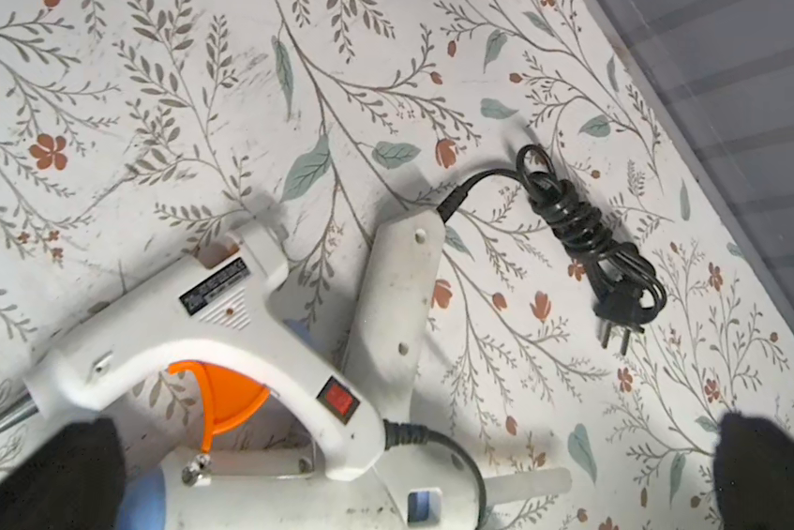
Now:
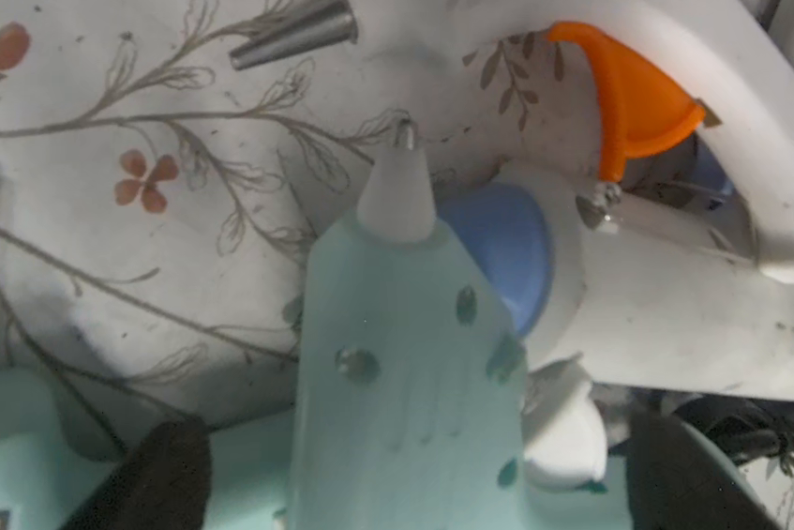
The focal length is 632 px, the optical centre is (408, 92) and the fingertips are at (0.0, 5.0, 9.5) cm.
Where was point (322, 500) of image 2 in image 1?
out of view
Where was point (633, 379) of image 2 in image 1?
out of view
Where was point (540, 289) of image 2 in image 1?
out of view
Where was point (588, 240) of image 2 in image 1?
[185, 494]
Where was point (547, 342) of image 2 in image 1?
out of view
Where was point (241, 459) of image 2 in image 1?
out of view
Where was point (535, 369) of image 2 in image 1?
out of view
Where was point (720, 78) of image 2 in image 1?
[265, 371]
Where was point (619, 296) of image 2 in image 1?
[209, 523]
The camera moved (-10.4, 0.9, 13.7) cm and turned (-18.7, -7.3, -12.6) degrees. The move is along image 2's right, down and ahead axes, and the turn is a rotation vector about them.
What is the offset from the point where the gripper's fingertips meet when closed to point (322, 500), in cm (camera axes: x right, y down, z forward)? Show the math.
In image 1: out of view, so can't triangulate
Estimated depth: about 9.7 cm
Right of the camera: about -1.3 cm
Down from the camera: about 5.9 cm
Offset = (right, down, depth) - fingertips = (-1.3, 5.9, 9.7) - (0.0, 5.0, 9.5) = (-1.3, 0.9, 0.2) cm
Would closing now pinch that exact spot? yes
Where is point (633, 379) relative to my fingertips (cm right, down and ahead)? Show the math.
In image 1: out of view, so can't triangulate
Estimated depth: about 14.2 cm
Right of the camera: about 5.0 cm
Down from the camera: about 6.0 cm
Offset = (right, down, depth) - fingertips = (5.0, 6.0, 14.2) - (0.0, 5.0, 9.5) = (5.0, 1.0, 4.7) cm
Would closing now pinch that exact spot? no
